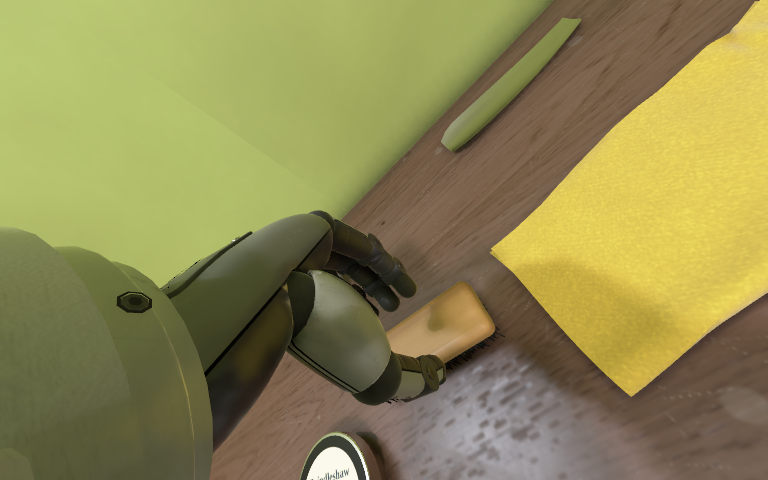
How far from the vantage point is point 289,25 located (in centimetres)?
26.9

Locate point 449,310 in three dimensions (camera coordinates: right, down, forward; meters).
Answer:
(0.046, 0.049, 0.198)

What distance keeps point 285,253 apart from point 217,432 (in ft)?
0.138

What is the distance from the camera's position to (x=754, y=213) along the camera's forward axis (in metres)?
0.144

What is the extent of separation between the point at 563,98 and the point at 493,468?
0.296 meters

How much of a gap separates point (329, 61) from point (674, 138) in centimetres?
29.7

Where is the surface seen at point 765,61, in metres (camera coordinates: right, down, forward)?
(0.231, -0.108, 0.171)

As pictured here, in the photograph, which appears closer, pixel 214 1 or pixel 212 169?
pixel 214 1

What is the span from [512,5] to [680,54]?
0.613ft

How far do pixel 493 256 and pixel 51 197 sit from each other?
17.41 inches

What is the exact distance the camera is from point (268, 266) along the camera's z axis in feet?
0.235

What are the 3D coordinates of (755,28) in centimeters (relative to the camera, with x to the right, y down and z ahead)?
(23.6, -13.4, 17.9)

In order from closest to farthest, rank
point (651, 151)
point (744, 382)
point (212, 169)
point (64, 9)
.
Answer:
1. point (744, 382)
2. point (651, 151)
3. point (64, 9)
4. point (212, 169)

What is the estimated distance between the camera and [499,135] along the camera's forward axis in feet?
0.942

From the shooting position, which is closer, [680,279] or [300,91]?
[680,279]

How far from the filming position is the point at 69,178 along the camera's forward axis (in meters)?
0.287

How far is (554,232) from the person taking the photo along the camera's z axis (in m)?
0.206

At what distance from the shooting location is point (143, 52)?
24.9 cm

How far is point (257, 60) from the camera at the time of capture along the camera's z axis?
27.8 cm

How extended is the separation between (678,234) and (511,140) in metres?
0.153

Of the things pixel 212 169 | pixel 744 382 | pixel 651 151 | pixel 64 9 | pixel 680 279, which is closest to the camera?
pixel 744 382

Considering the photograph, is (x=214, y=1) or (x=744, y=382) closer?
(x=744, y=382)

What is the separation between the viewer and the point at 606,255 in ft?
0.589
